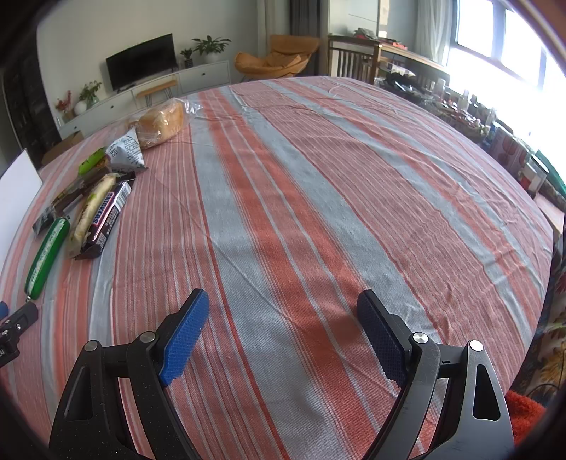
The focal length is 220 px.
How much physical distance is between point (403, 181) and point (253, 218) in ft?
0.497

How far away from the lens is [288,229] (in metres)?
0.153

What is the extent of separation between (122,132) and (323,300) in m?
0.292

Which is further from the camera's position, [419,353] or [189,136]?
[189,136]

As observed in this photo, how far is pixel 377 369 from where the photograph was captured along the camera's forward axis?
0.301ft

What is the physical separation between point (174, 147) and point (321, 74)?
2.413 m

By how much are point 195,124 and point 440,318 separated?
1.208 feet

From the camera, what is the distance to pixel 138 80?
1701 millimetres

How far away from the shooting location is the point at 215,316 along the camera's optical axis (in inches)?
4.50

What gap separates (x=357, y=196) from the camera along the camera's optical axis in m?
0.174

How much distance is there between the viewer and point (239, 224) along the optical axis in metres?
0.157

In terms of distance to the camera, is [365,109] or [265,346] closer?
[265,346]

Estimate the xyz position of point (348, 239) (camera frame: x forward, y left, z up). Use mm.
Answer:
(146, -48, -3)

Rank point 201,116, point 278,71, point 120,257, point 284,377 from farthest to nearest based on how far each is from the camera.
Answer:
point 278,71 > point 201,116 > point 120,257 > point 284,377

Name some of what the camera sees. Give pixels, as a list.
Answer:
- sausage (46, 257)
- window (504, 82)

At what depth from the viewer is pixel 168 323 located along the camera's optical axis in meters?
0.079

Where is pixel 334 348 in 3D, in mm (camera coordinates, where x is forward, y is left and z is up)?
(102, -29, -60)

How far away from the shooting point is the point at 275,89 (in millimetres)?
400
